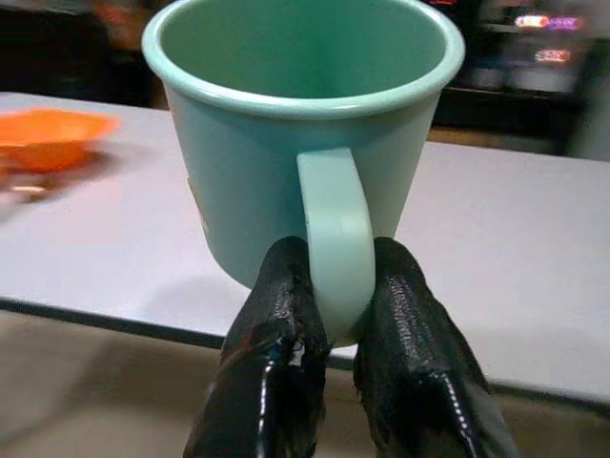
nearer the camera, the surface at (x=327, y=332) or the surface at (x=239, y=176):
The surface at (x=327, y=332)
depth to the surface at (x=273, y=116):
7.9 centimeters
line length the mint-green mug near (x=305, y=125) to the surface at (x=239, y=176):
2.6 centimeters
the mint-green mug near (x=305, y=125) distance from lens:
8.0 centimeters
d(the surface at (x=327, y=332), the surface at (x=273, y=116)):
4.4 centimeters
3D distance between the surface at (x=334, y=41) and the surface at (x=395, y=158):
6.5 centimeters
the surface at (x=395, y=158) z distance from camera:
9.8 centimeters
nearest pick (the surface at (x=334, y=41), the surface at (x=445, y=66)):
The surface at (x=445, y=66)
